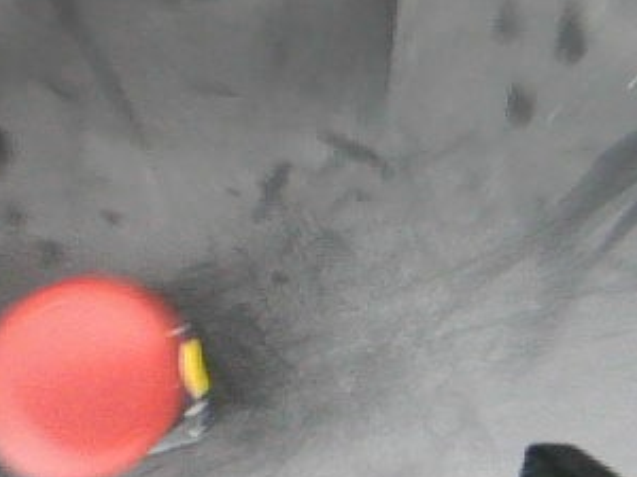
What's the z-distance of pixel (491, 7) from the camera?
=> Around 11.9 inches.
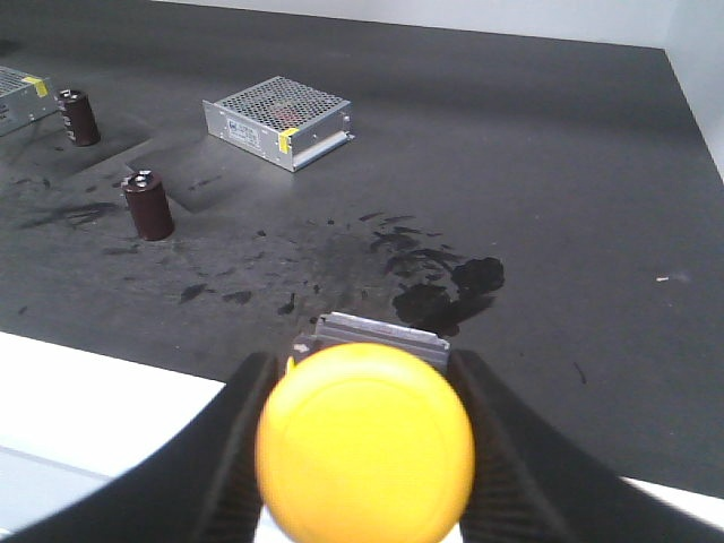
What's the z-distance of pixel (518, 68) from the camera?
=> Around 30.4 inches.
